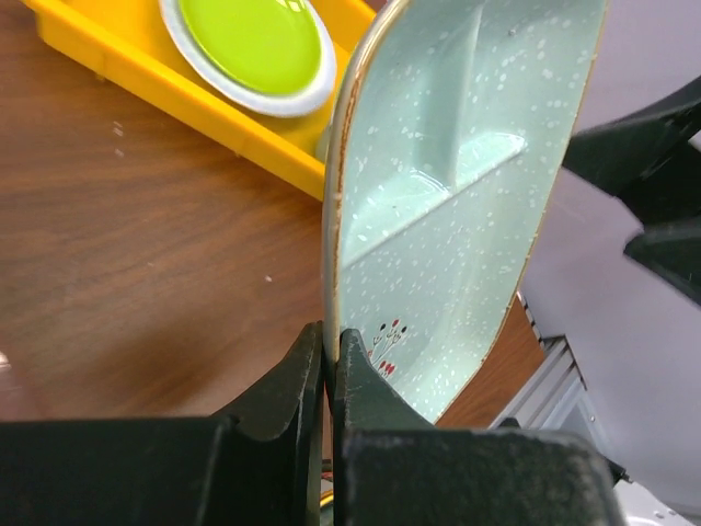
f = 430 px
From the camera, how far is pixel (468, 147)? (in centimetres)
16.3 cm
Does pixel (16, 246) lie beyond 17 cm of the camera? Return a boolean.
true
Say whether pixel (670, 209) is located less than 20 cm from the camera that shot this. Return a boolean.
false
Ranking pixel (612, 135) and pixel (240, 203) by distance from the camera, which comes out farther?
pixel (240, 203)
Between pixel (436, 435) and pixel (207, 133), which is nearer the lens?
pixel (436, 435)
